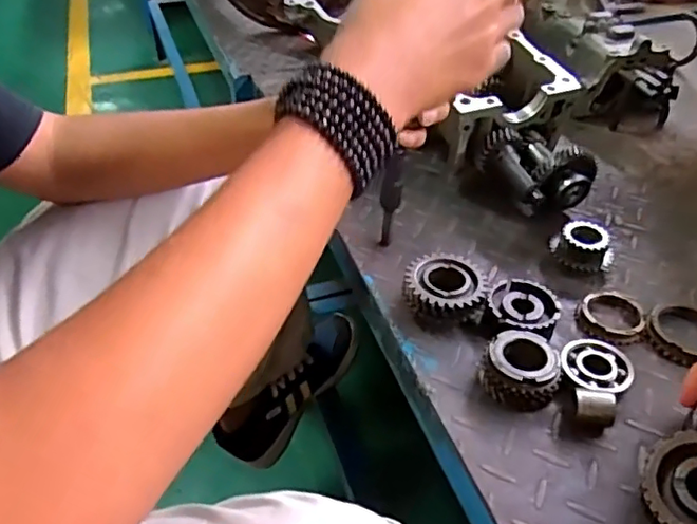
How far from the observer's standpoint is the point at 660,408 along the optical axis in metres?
0.45

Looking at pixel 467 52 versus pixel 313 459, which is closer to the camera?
pixel 467 52

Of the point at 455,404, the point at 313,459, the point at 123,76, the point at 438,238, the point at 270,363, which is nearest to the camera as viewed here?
the point at 455,404

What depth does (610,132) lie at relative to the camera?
775 millimetres

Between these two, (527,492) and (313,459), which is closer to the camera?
(527,492)

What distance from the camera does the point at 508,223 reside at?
62.4 cm

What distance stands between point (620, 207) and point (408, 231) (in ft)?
0.77

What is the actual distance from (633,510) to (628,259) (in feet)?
0.89

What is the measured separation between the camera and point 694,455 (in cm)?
37.1

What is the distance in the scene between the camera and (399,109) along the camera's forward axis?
342 millimetres

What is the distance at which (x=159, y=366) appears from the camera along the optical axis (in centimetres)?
25.0

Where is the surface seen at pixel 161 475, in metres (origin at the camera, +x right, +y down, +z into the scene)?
(-0.078, 0.089, 0.259)

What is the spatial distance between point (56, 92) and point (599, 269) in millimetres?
2399

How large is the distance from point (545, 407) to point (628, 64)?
0.52 meters

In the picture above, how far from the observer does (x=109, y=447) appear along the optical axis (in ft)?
0.78

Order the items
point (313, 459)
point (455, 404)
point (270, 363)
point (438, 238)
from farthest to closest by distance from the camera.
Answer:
1. point (313, 459)
2. point (270, 363)
3. point (438, 238)
4. point (455, 404)

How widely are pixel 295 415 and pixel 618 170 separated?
59.1 centimetres

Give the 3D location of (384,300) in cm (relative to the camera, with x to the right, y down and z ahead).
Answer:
(3.1, 3.3, 53.1)

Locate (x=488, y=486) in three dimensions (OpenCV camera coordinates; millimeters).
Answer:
(88, 142, 395)

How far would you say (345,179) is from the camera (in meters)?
0.32

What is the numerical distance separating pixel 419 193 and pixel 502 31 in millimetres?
293

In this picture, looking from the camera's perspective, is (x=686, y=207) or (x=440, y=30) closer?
(x=440, y=30)

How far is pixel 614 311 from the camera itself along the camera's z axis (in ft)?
1.71
